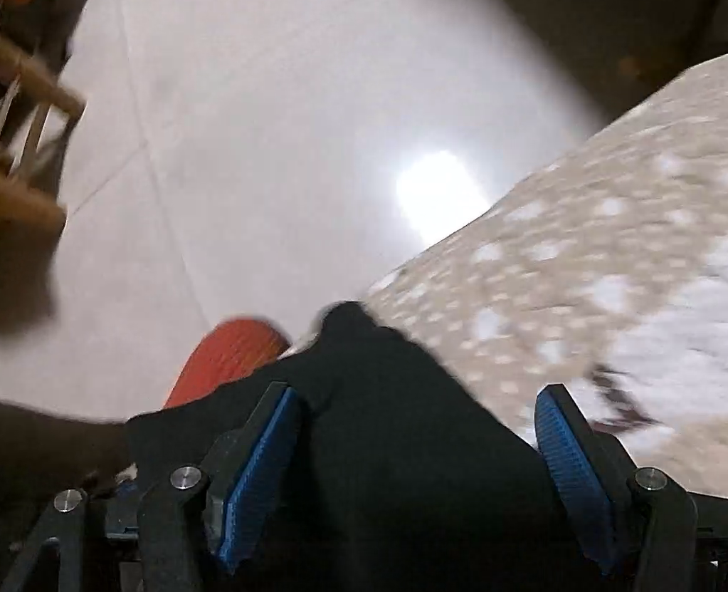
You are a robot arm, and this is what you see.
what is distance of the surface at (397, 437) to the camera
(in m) 0.118m from the camera.
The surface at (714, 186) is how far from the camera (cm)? I'd estimate 11.2cm.
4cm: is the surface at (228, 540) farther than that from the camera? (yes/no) yes
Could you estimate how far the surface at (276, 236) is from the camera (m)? That's 0.546m.
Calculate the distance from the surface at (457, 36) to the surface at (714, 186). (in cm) About 52.1cm, straight-line.
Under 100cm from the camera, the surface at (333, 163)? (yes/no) yes
